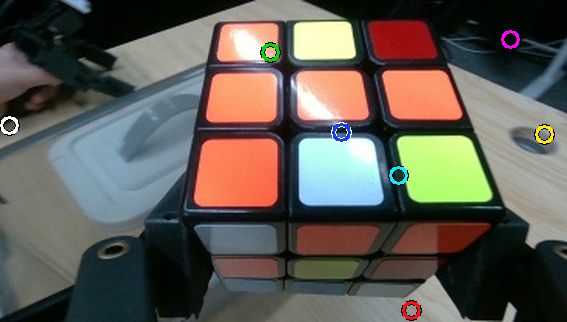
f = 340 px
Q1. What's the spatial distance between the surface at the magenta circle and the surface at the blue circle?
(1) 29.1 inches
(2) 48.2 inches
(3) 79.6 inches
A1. 3

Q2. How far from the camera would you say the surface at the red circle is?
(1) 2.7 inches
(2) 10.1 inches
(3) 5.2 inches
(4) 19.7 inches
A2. 2

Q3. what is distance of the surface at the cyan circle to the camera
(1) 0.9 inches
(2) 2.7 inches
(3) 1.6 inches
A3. 2

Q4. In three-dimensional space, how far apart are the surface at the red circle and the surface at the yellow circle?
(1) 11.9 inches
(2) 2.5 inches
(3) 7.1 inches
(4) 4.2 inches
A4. 1

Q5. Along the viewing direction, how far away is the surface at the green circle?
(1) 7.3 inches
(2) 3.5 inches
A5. 2

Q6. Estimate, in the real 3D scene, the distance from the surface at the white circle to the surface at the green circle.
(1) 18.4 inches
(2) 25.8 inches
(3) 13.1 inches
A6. 1

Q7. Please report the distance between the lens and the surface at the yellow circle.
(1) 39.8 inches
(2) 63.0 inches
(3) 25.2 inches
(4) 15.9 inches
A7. 4

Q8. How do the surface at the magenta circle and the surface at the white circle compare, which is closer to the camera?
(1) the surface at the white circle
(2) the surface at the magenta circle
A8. 1

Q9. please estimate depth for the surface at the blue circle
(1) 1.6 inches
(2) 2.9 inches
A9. 2

